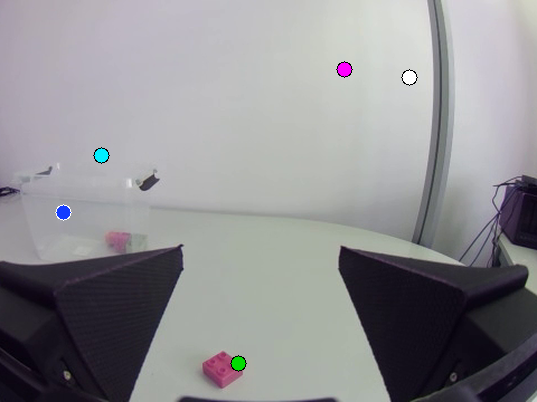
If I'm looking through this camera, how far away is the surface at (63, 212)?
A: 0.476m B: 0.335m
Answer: B
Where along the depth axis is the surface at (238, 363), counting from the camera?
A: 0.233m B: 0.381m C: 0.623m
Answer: A
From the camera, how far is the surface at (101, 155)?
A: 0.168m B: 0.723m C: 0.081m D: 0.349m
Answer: B
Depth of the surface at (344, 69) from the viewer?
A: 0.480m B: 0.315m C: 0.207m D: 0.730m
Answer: D
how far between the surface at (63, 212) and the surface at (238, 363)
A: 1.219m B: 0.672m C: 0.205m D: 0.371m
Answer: D
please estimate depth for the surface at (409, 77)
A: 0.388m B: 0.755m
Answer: B
